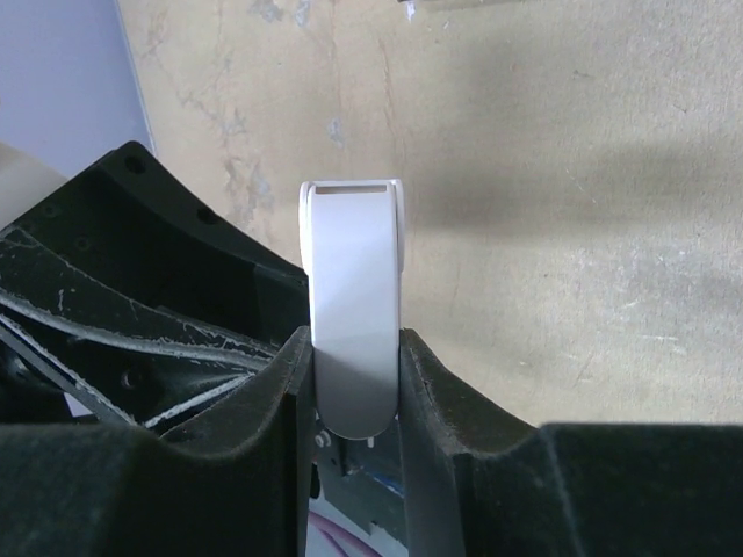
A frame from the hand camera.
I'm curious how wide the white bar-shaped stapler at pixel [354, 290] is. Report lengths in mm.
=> 22 millimetres
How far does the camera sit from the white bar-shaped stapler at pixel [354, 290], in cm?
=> 13 centimetres
